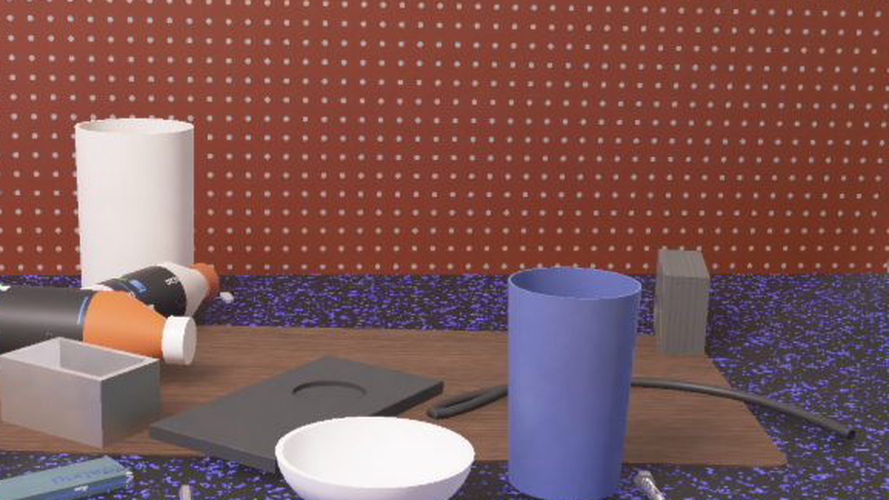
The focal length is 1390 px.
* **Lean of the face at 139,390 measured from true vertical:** 0°
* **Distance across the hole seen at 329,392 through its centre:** 4.6 centimeters
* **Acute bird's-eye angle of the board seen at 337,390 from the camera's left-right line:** 59°
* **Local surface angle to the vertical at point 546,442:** 3°
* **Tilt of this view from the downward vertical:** 78°
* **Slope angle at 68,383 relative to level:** 90°
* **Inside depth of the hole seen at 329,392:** 0.3 centimeters
